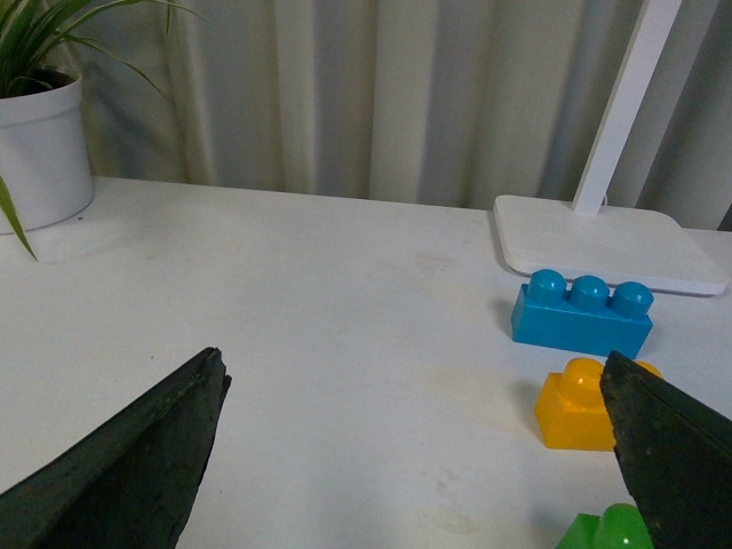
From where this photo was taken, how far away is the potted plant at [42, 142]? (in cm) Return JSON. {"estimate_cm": 45.6}
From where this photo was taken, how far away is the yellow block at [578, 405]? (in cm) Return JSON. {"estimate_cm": 27.6}
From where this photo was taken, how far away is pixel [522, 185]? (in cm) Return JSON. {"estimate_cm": 63.9}
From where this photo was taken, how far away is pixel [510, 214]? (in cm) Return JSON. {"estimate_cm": 55.4}
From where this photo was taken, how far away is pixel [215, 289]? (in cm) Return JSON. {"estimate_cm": 42.9}
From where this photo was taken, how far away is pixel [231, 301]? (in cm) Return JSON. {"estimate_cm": 41.5}
